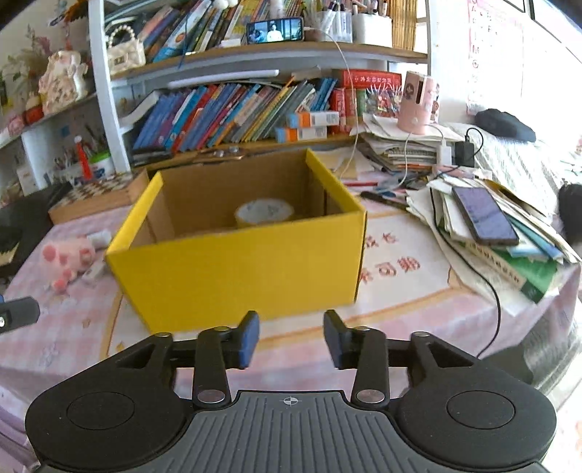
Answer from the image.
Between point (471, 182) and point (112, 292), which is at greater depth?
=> point (471, 182)
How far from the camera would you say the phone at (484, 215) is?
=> around 340 mm
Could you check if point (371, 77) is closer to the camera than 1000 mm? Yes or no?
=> yes
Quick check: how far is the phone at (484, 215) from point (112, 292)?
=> around 569 mm
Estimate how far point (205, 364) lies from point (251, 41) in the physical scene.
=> around 772 mm
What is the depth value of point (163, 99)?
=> around 635 mm
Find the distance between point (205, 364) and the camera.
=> around 69 mm
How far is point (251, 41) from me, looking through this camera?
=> around 558 mm
